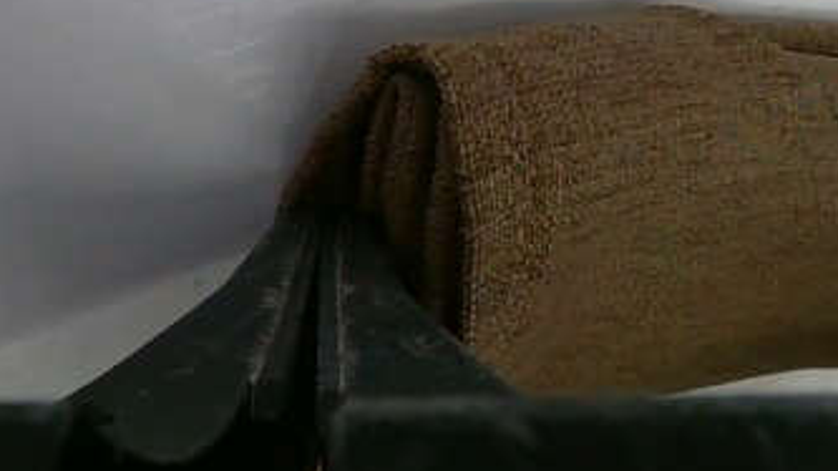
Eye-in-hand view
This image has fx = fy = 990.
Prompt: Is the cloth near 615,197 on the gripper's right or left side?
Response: Confirmed: right.

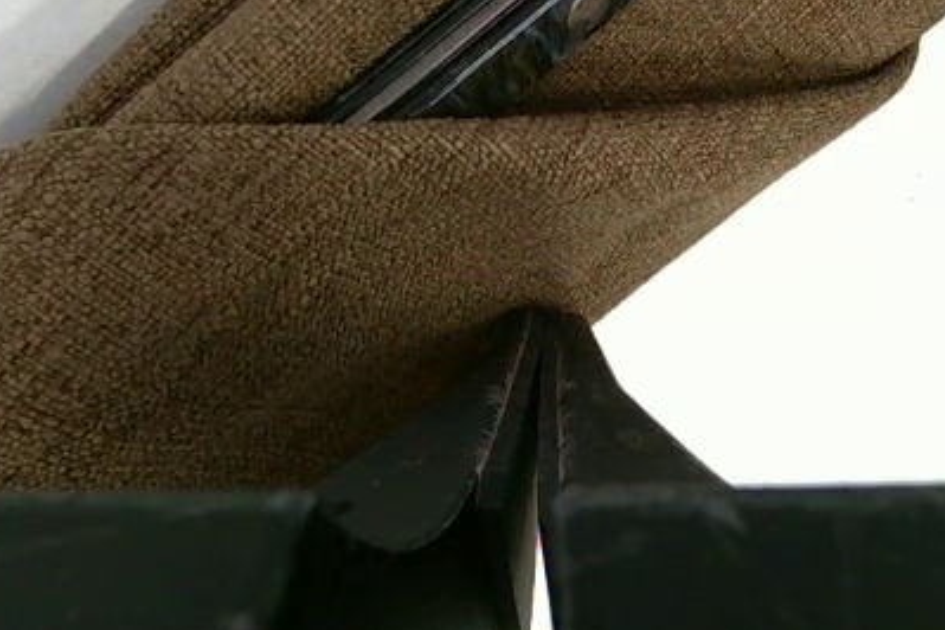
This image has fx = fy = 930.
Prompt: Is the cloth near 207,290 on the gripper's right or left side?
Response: Confirmed: left.

